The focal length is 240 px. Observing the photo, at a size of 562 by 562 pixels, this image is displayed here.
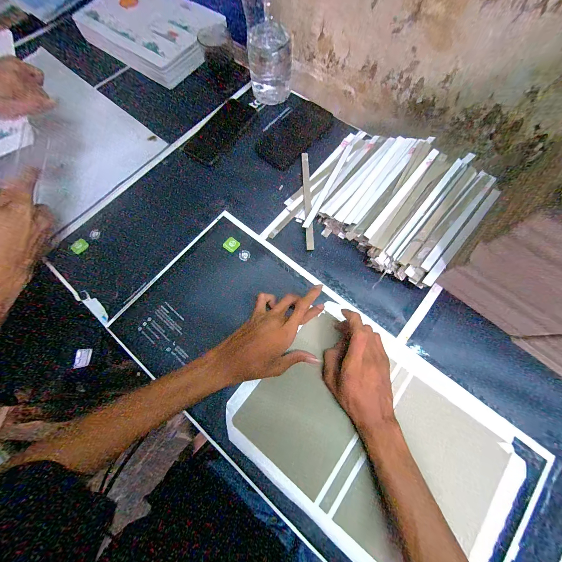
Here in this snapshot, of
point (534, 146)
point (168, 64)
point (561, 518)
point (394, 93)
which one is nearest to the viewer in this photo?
point (561, 518)

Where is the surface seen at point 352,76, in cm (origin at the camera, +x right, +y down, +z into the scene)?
(14.9, -42.7, 50.8)

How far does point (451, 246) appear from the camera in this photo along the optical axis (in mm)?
372

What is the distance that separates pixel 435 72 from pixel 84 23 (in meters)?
0.823

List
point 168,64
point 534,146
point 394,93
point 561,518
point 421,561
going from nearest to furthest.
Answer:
point 421,561, point 561,518, point 534,146, point 394,93, point 168,64

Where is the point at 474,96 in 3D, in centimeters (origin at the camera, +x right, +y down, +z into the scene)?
(33.0, -31.5, 41.6)

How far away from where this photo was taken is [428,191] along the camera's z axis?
0.397 m

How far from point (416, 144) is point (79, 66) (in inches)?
31.80

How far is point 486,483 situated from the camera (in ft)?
1.028

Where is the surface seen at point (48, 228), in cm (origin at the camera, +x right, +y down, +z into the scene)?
(-36.9, -8.3, 38.7)

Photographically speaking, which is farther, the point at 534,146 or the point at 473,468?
the point at 534,146

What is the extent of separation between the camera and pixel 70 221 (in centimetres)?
44.9

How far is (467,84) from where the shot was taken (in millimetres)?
410

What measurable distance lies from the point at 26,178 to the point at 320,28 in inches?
23.05

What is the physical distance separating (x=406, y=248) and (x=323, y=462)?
1.072ft

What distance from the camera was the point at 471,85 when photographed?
40.7cm

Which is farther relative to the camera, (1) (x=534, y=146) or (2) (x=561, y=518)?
(1) (x=534, y=146)

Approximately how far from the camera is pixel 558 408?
34.2 centimetres

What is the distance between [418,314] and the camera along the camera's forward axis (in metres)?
0.386

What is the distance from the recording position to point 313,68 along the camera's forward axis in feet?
1.786

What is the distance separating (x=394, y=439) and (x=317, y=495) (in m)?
0.123

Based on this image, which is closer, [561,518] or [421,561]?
[421,561]

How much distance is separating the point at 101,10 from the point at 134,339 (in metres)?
0.825
